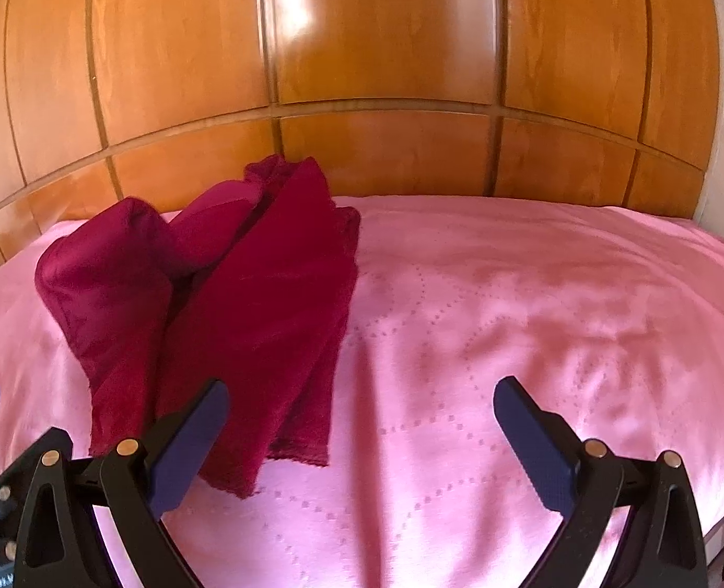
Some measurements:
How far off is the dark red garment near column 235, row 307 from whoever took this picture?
19.9 cm
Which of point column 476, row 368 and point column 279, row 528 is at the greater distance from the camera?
point column 476, row 368
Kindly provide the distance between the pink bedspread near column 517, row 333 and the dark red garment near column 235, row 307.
20.8 cm
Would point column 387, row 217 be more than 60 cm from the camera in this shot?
nope
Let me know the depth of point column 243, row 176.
53.5 cm
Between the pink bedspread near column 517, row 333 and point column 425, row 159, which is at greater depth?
point column 425, row 159
